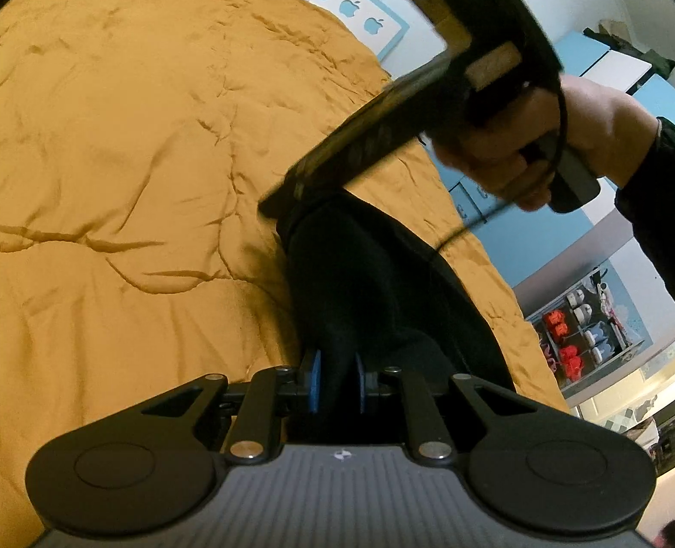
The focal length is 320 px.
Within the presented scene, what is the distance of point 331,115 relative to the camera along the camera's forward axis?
1.627 feet

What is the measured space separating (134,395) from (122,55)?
344 millimetres

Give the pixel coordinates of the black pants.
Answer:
(374,285)

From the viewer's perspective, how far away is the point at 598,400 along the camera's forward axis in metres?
2.061

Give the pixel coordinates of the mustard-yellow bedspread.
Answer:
[125, 165]

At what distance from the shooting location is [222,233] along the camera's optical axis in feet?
0.633

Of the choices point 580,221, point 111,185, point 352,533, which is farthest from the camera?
point 580,221

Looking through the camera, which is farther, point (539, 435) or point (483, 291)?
point (483, 291)

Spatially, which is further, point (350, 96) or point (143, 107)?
point (350, 96)

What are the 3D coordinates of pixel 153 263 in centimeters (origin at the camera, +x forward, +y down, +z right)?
(14.7, -0.5, -9.5)

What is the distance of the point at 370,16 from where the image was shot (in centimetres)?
121.8

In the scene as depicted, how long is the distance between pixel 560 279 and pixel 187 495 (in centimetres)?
179.3

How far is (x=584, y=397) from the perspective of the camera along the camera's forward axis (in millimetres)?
1283

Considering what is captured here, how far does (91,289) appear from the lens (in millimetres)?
114

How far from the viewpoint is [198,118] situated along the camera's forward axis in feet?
0.810

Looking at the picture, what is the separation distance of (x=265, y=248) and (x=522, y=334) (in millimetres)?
442

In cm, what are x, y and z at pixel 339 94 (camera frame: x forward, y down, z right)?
(64.6, -40.7, 0.4)

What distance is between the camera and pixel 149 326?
0.127 meters

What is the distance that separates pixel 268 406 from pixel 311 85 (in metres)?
0.657
